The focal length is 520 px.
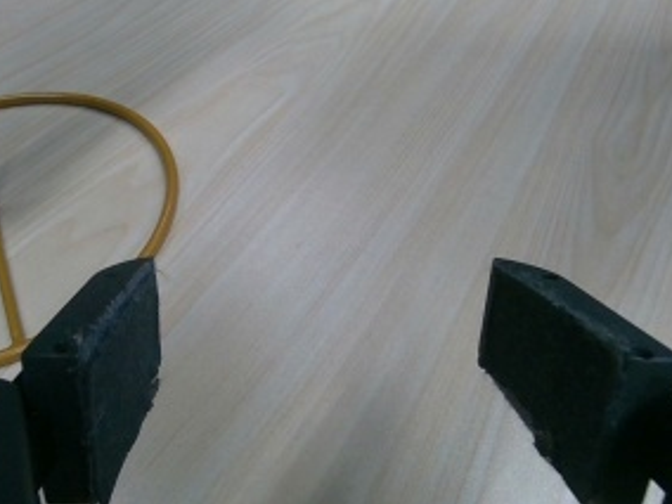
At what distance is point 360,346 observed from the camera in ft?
0.580

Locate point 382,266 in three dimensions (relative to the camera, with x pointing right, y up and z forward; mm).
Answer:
(17, -6, 200)

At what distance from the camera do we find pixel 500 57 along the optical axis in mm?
301

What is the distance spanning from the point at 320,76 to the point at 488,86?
0.089 metres

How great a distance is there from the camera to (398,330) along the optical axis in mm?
182

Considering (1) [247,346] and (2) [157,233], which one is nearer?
(1) [247,346]

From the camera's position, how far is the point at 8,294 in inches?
6.90

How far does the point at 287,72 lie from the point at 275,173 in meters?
0.081

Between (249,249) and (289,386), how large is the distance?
0.196 feet

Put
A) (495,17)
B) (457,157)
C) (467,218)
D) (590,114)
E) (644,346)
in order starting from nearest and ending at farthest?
(644,346) → (467,218) → (457,157) → (590,114) → (495,17)

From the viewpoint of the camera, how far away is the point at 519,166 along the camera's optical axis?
0.794ft

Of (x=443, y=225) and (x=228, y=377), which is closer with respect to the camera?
(x=228, y=377)

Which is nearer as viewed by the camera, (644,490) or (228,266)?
(644,490)

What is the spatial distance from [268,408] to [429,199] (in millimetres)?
113

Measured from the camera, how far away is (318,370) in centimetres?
17.0

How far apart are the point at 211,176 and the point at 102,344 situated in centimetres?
16.3

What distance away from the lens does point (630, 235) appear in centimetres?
21.9

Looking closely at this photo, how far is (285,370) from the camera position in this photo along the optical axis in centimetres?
16.9

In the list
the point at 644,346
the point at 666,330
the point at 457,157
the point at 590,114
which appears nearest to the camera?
the point at 644,346

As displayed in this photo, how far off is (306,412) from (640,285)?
0.440 ft

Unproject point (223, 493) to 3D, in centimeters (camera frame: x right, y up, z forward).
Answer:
(-3.2, -6.9, 14.3)

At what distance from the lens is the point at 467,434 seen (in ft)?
0.527

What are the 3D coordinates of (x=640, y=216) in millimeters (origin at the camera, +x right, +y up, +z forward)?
(124, 14, 226)
